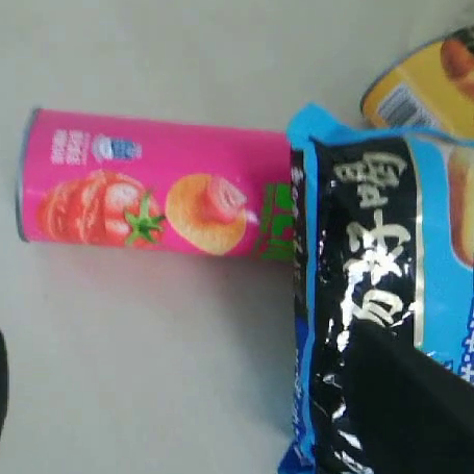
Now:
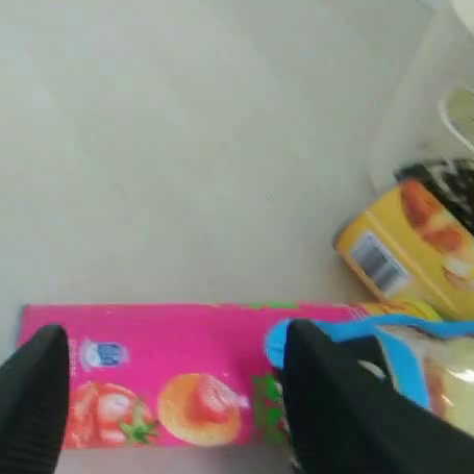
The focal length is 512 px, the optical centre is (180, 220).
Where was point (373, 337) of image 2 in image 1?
[400, 137]
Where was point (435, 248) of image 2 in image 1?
[470, 98]
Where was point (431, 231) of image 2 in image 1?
[469, 83]
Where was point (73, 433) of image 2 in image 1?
[77, 219]
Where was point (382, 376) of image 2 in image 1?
[404, 167]
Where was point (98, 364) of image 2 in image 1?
[110, 156]
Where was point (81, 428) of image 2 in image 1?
[86, 214]
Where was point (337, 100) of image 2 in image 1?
out of view
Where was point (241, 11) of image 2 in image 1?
out of view
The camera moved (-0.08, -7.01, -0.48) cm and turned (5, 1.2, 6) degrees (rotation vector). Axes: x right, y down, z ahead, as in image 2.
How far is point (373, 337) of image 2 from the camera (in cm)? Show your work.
Same point in image 1: (400, 137)
Lens distortion: small
With the camera's turn undone = (400, 137) rotated by (-5, -1.2, -6) degrees = (378, 161)
Disparity in y = 161 − 337 = -176 px
Pixels from centre = 161 − 220 = -59 px
Depth = (focal length × move down − pixels from centre × move ahead) / disparity = (512 × (-7.01) − (-59) × (-0.48)) / (-176) = (-3589.12 − 28.32) / (-176) = -3617.44 / (-176) = 20.6 cm
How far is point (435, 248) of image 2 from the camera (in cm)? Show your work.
Same point in image 1: (470, 98)
Lens distortion: small
With the camera's turn undone = (470, 98) rotated by (-5, -1.2, -6) degrees = (439, 117)
Disparity in y = 117 − 248 = -131 px
Pixels from centre = 117 − 220 = -103 px
Depth = (focal length × move down − pixels from centre × move ahead) / disparity = (512 × (-7.01) − (-103) × (-0.48)) / (-131) = (-3589.12 − 49.44) / (-131) = -3638.56 / (-131) = 27.8 cm
